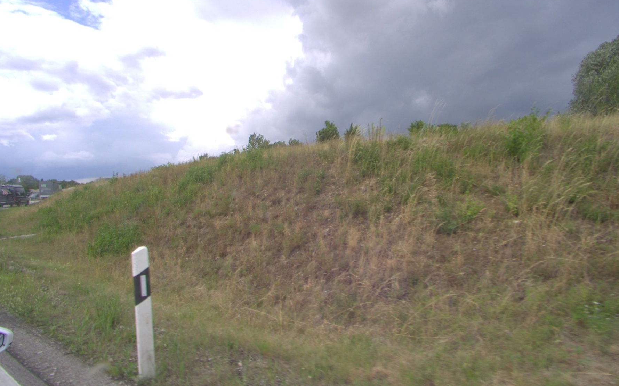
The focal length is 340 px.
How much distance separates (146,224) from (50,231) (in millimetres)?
6042

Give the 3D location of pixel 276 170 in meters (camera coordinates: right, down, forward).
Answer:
(-1.03, -0.68, 10.65)

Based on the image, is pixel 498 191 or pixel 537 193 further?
pixel 498 191

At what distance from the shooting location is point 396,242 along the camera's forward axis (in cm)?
613

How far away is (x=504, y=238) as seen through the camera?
536 centimetres

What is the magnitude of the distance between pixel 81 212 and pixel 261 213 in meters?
10.3

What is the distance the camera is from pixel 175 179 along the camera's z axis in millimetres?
13817

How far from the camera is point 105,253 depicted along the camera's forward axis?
10.2 m

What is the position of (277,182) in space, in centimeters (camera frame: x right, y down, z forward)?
(-90, -29, 979)

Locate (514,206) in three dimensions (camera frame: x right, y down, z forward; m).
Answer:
(3.42, 0.22, 5.64)

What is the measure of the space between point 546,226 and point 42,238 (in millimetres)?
15563

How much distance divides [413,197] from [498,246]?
183 cm

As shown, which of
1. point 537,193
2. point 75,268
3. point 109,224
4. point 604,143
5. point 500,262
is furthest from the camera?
point 109,224

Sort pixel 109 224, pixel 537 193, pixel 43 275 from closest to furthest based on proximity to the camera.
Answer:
1. pixel 537 193
2. pixel 43 275
3. pixel 109 224

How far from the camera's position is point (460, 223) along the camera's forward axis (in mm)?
5787

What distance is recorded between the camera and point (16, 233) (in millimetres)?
15173

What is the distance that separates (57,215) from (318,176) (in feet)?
47.2

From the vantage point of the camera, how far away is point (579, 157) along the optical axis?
613cm

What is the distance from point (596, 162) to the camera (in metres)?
5.87

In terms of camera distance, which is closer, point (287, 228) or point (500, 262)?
point (500, 262)

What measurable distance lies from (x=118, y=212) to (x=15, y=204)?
4089cm

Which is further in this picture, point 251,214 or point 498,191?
point 251,214

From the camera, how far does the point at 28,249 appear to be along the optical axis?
37.4 feet
